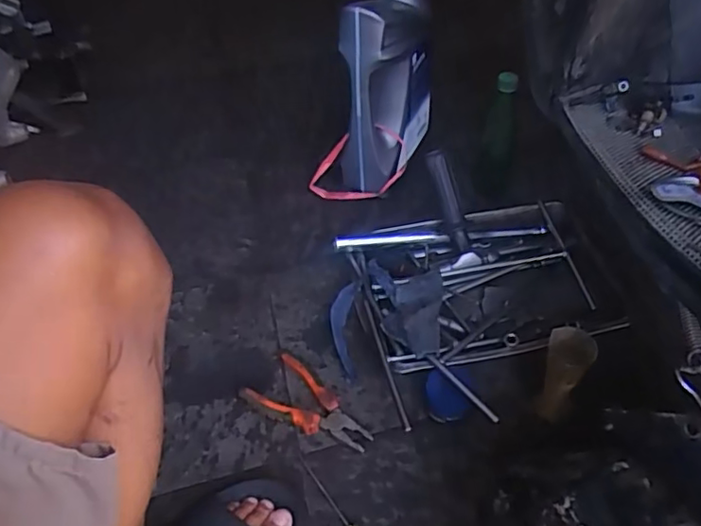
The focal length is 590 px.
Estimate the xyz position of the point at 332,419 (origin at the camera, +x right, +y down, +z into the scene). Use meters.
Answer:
(-0.020, 0.188, 0.717)

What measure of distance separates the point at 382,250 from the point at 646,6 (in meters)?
0.46

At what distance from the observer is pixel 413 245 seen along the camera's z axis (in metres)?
0.86

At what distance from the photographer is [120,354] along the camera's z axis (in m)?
0.39

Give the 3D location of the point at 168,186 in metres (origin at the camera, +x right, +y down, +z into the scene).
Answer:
(-0.319, -0.136, 1.065)

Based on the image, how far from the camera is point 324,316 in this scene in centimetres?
82.8

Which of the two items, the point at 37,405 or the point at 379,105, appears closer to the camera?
the point at 37,405

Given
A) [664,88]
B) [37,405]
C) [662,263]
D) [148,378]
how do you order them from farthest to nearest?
[664,88] > [662,263] > [148,378] > [37,405]

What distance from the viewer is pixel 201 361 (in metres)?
0.80

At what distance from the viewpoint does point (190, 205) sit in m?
1.01

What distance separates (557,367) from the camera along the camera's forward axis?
0.65 m

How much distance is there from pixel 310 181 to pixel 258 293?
0.745 ft

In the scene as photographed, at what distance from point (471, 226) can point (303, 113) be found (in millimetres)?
420

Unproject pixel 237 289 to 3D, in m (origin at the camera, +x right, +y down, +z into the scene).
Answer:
(-0.162, 0.037, 0.877)

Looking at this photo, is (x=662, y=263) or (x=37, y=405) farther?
(x=662, y=263)

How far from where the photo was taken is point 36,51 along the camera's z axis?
1.25 metres

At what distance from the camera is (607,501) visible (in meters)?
0.41

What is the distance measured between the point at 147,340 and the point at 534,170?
0.80 metres

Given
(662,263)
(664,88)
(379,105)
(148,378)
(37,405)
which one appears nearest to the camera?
(37,405)

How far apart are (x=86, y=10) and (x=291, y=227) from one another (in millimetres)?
781

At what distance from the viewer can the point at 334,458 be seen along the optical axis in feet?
2.30

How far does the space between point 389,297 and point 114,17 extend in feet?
3.30

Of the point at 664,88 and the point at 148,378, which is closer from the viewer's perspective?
the point at 148,378
